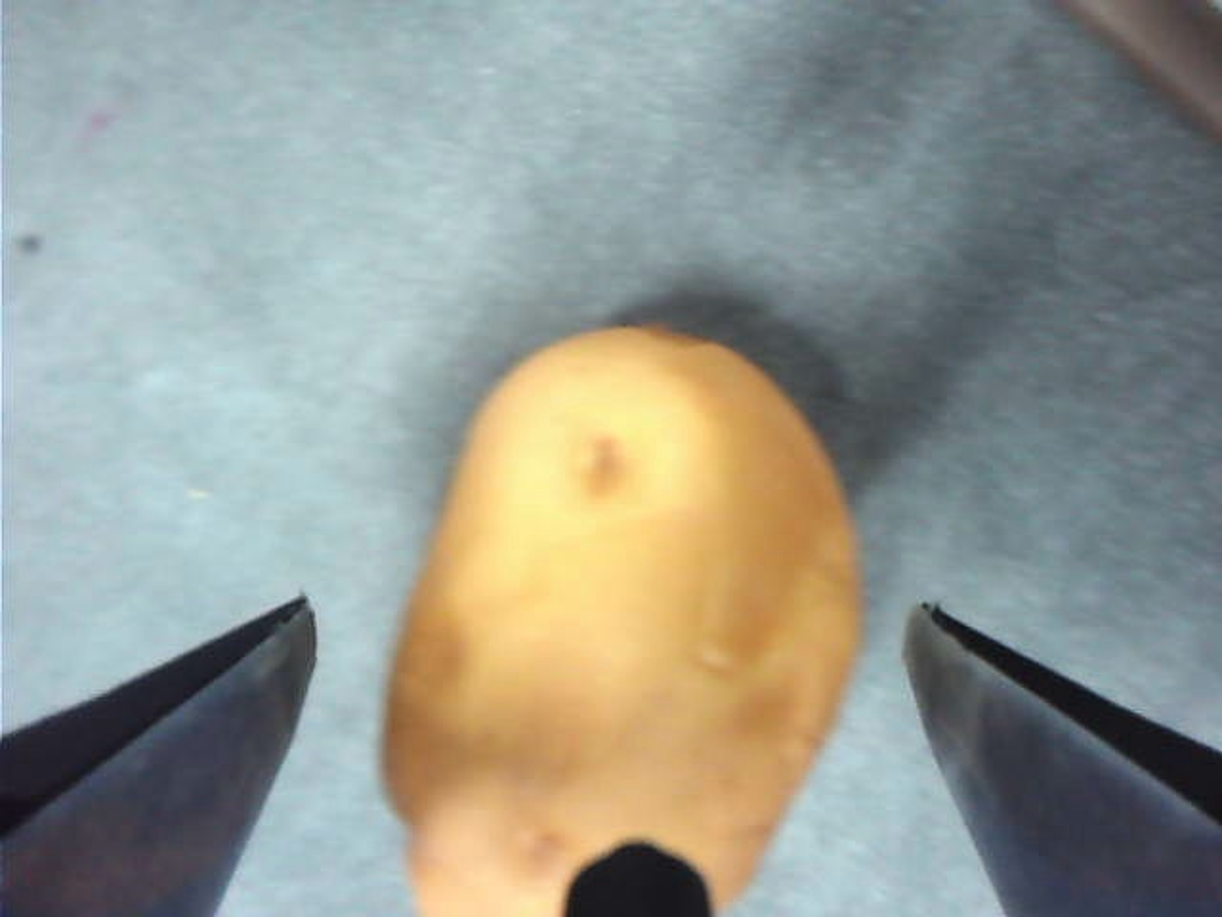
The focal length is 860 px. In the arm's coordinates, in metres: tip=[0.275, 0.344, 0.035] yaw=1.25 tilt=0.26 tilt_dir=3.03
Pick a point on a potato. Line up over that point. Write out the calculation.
Potato: at (621, 612)
Where the gripper would land: (625, 621)
Error right in the image ≈ 0.000 m
Error up in the image ≈ 0.012 m
Image right, in the arm's axes = (cos(yaw), sin(yaw)) = (cos(1.25), sin(1.25)) = (0.315, 0.949)
Image up, in the arm's axes = (-sin(yaw), cos(yaw)) = (-0.949, 0.315)
Move = error right * image right + error up * image up = 0.000 * (0.315, 0.949) + 0.012 * (-0.949, 0.315) = (-0.011, 0.004) m
Goal = tip + move = (0.275, 0.344) + (-0.011, 0.004) = (0.264, 0.348) m
Length of the move = sqrt((-0.011)^2 + 0.004^2) = 0.012 m
Lined up before the move (within 0.02 m)? 0.012 < 0.02, so yes
